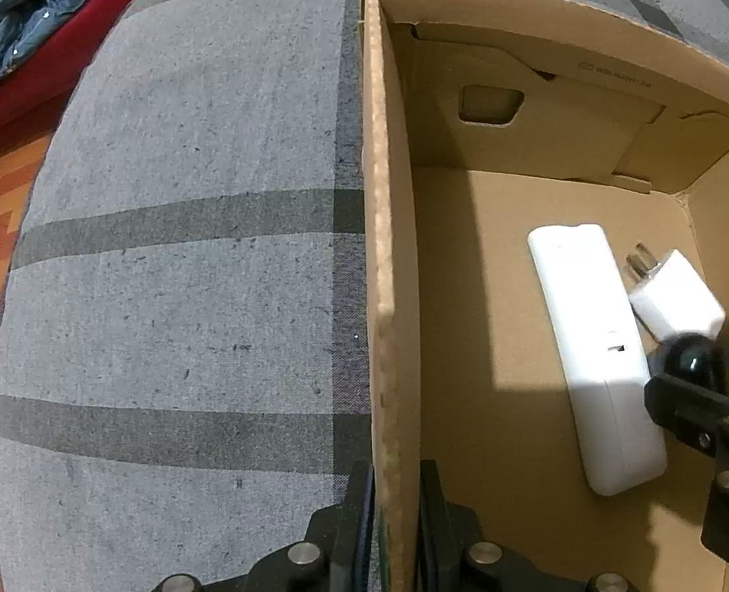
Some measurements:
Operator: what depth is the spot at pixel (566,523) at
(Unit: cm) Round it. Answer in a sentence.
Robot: The spot at pixel (566,523) lies at roughly 15 centimeters from the camera.
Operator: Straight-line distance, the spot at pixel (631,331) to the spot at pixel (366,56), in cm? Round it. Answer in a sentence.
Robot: The vector from the spot at pixel (631,331) to the spot at pixel (366,56) has a length of 16 centimeters.
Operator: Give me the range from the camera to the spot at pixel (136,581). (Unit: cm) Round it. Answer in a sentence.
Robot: The spot at pixel (136,581) has a depth from the camera of 15 centimeters.
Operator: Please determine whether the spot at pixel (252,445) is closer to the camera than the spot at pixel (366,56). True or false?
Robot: false
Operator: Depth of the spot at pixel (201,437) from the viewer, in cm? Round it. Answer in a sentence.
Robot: The depth at the spot at pixel (201,437) is 18 centimeters.
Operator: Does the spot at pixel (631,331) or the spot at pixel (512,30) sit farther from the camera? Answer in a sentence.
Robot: Looking at the spot at pixel (631,331) and the spot at pixel (512,30), the one further back is the spot at pixel (631,331).
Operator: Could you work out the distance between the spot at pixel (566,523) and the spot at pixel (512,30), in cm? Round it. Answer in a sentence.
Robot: A string stretched from the spot at pixel (566,523) to the spot at pixel (512,30) would measure 22 centimeters.
